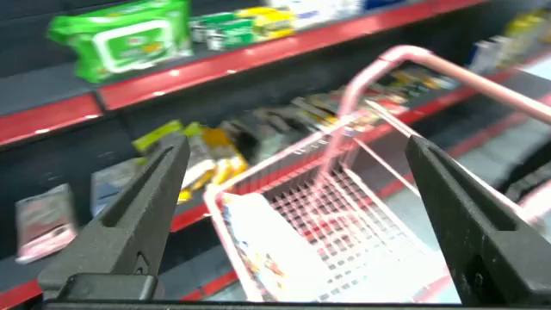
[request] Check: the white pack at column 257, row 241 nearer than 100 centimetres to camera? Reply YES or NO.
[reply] YES.
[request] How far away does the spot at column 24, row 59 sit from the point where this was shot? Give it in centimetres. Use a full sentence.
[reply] From the lens, the spot at column 24, row 59 is about 61.0 centimetres away.
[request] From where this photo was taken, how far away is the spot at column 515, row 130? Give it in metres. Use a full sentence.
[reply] Relative to the camera, the spot at column 515, row 130 sits at a depth of 1.521 metres.
